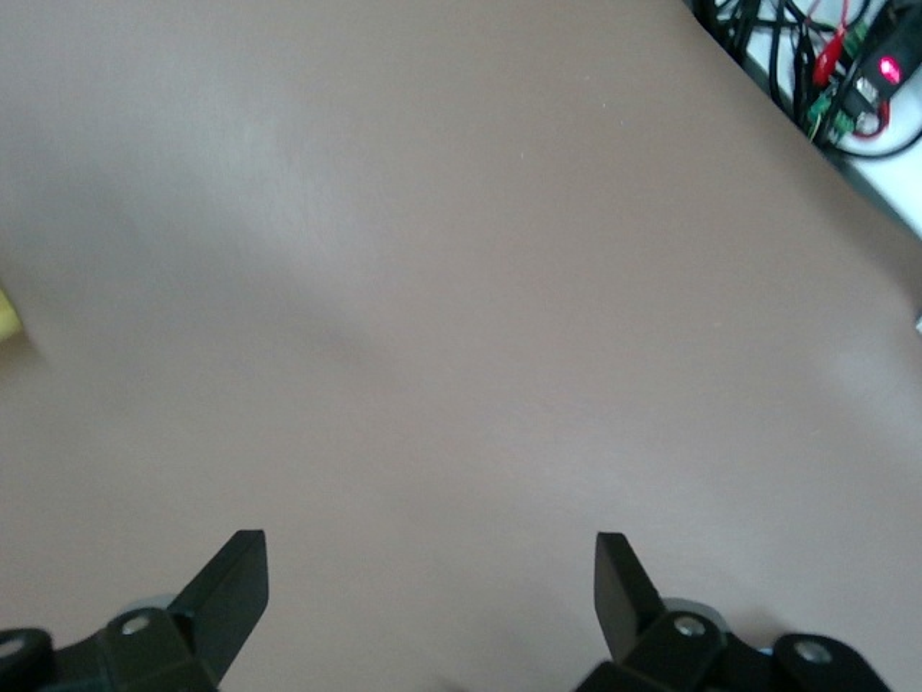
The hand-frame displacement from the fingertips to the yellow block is 25.6 cm left, 6.4 cm up and 16.5 cm forward.
